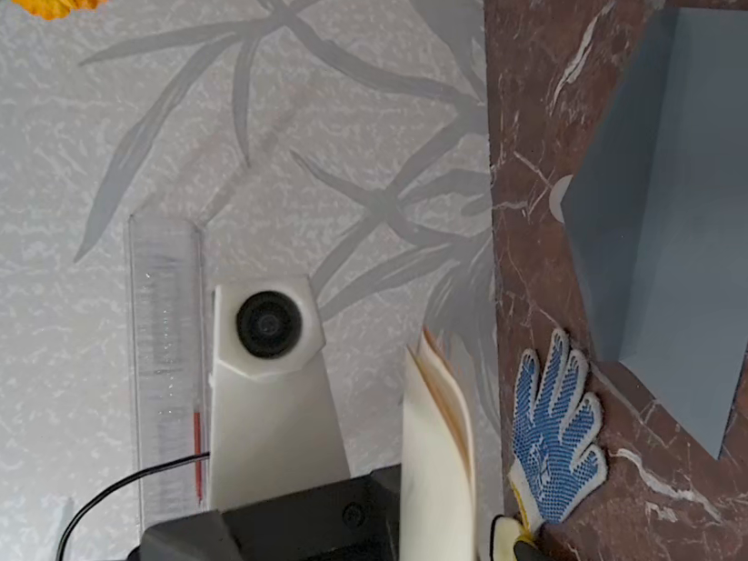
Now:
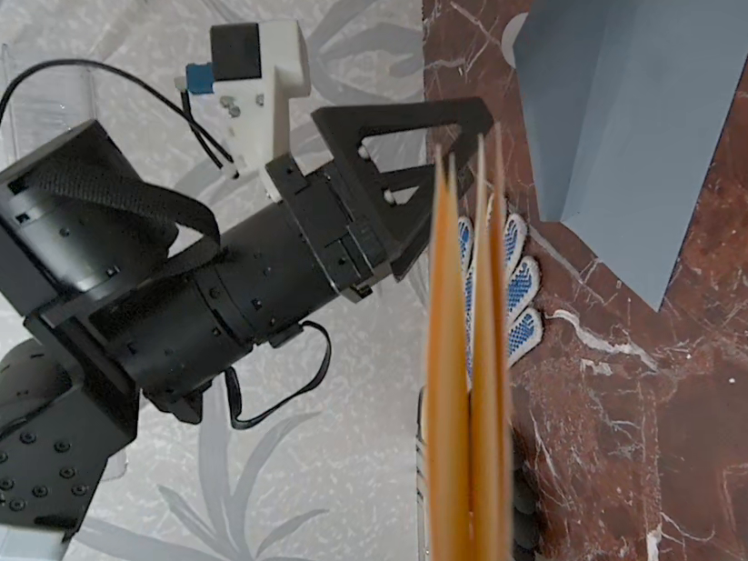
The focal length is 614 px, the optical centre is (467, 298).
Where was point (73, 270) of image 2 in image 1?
moved
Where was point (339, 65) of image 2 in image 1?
[415, 208]
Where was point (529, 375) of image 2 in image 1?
[596, 513]
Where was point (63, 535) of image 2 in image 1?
moved
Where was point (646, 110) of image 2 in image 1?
[692, 259]
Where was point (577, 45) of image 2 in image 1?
[623, 199]
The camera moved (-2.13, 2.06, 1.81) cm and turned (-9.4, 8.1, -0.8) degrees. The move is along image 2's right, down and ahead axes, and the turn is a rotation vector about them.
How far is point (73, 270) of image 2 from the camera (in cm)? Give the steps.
Same point in image 1: it moved, so can't triangulate
Depth ≈ 26.2 cm
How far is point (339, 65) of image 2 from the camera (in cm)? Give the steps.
Same point in image 1: (415, 208)
Lens distortion: small, but non-square pixels can throw off triangulation
Depth ≈ 68.0 cm
